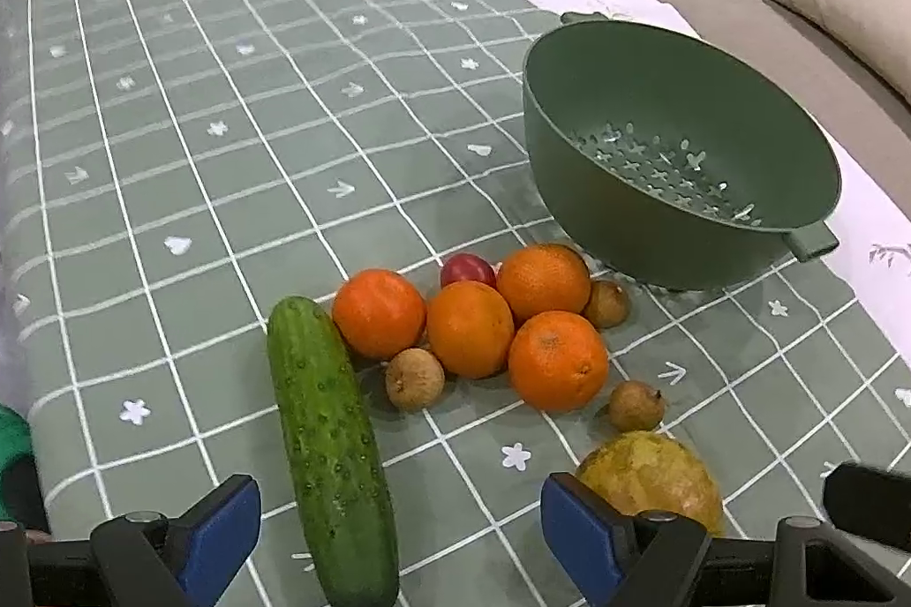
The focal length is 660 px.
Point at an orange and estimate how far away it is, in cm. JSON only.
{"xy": [555, 355], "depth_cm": 27.7}
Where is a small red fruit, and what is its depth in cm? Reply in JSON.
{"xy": [463, 268], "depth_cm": 32.4}
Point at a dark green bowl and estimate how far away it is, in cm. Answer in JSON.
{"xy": [668, 156], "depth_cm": 42.4}
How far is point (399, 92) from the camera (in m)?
0.445
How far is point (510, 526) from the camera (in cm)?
27.0
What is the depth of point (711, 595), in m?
0.089
